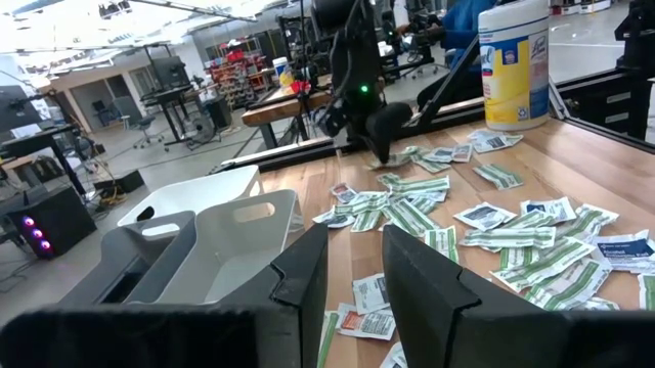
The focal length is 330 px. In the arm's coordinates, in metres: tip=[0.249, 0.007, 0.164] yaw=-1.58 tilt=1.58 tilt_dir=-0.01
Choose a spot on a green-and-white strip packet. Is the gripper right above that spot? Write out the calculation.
Green-and-white strip packet: pixel (560, 256)
Spot straight below the gripper: below the image
Gap right in the image ≈ 0.174 m
Gap up in the image ≈ 0.180 m
Image right, in the arm's axes = (cos(yaw), sin(yaw)) = (cos(-1.58), sin(-1.58)) = (-0.009, -1.000)
Image up, in the arm's axes = (-sin(yaw), cos(yaw)) = (1.000, -0.009)
Move = gap right · image right + gap up · image up = 0.174 · (-0.009, -1.000) + 0.180 · (1.000, -0.009) = (0.178, -0.176) m
New position = tip + move = (0.249, 0.007) + (0.178, -0.176) = (0.427, -0.169) m
Distance to move = √(0.178² + (-0.176)²) = 0.250 m
Lined up (within 0.02 m)? 0.250 ≥ 0.02, so no
